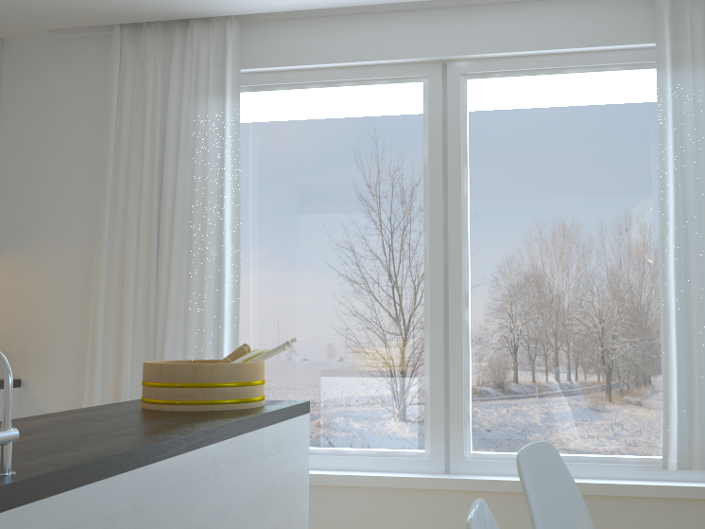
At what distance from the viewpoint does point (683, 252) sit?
3.52 m

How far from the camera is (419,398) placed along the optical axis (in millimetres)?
3877

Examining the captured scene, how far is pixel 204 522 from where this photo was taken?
2.00 meters

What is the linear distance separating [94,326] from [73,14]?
1510mm

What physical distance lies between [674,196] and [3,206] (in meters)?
3.28

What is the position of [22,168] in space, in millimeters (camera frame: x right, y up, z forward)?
(-1691, 491, 4365)

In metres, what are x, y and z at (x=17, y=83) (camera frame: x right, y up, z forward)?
(-1.74, 0.94, 4.41)

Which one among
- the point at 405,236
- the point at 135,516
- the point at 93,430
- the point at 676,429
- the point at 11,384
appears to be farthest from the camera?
the point at 405,236

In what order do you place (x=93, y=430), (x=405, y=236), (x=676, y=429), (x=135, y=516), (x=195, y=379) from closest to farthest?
(x=135, y=516) → (x=93, y=430) → (x=195, y=379) → (x=676, y=429) → (x=405, y=236)

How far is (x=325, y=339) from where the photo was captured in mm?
4005

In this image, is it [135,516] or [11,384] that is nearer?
[11,384]

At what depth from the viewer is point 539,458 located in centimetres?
212

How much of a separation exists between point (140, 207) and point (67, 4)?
1.00 metres

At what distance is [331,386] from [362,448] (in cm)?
32

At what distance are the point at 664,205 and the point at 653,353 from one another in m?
0.65

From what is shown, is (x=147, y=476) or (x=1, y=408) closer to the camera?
(x=147, y=476)

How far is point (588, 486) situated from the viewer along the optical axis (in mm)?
3531

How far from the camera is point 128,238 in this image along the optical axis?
410 cm

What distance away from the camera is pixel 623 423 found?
3.65 metres

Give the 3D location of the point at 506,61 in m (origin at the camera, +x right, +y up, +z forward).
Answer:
(0.72, 0.95, 3.87)

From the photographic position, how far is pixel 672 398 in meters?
3.47

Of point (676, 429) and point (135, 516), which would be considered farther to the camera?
point (676, 429)

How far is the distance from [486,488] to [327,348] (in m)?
0.97
